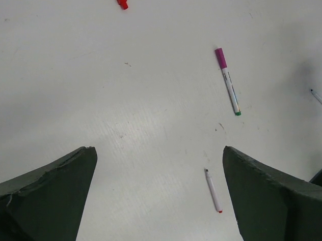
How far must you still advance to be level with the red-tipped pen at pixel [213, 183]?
9.2 centimeters ahead.
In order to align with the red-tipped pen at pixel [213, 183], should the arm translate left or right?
Hmm, right.
